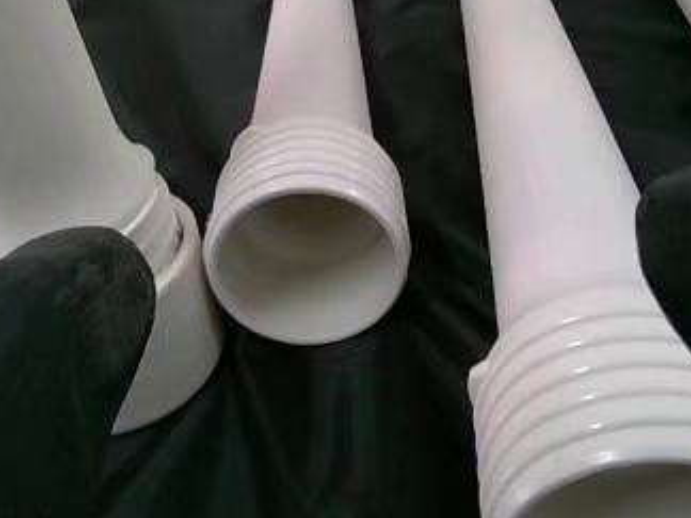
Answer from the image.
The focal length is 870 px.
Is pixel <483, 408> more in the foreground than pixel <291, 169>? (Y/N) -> Y
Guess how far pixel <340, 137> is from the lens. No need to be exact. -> I'd estimate 9 inches.
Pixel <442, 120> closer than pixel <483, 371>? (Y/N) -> N
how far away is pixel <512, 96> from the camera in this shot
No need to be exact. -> 10 inches or so.
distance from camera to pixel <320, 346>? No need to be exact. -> The camera is 9 inches from pixel <320, 346>.
